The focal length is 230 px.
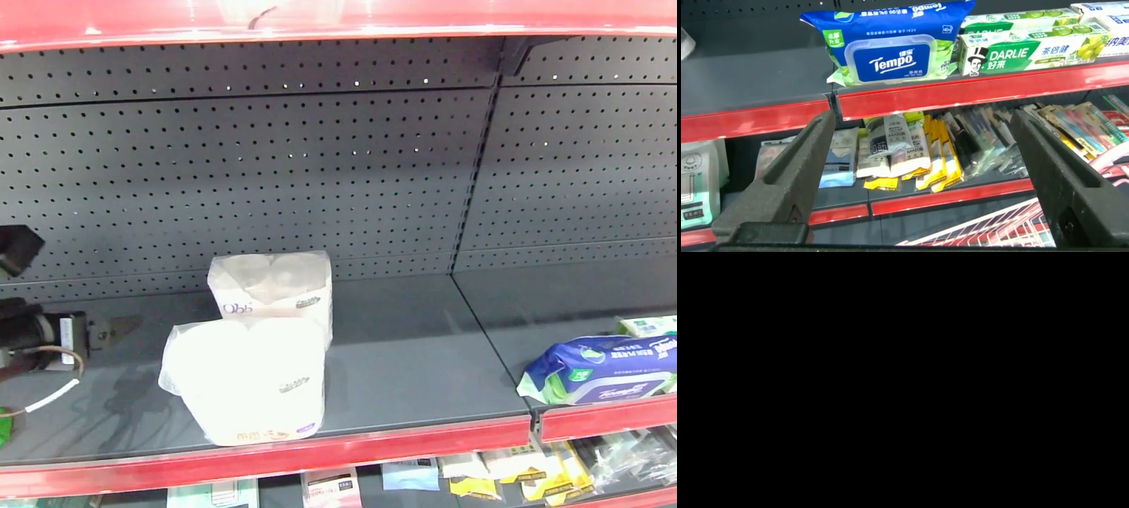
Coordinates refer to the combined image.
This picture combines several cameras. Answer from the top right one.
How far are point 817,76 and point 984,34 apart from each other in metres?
0.261

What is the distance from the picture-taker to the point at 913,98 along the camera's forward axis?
341mm

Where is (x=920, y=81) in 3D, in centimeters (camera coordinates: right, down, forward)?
(2.6, -6.4, 32.7)

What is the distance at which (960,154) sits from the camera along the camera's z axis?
672mm

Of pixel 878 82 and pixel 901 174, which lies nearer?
pixel 878 82

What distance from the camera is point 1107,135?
0.709 metres

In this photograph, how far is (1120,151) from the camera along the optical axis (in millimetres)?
352

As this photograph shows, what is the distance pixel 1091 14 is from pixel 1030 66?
135 mm

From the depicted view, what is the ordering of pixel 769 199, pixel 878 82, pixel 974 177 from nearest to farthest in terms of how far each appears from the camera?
pixel 769 199 < pixel 878 82 < pixel 974 177

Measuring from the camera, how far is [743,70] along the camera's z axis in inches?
15.32

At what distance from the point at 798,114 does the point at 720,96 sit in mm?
122

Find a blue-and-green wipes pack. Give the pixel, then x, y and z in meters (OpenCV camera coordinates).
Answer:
[891,42], at (-0.013, -0.099, 0.274)

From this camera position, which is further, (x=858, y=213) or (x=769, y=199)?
(x=858, y=213)

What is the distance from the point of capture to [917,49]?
285 mm

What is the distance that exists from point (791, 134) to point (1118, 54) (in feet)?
2.765

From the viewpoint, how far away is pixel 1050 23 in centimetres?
36.6

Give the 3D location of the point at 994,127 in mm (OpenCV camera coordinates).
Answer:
(286, 6, 712)

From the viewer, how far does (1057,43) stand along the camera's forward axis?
335 millimetres
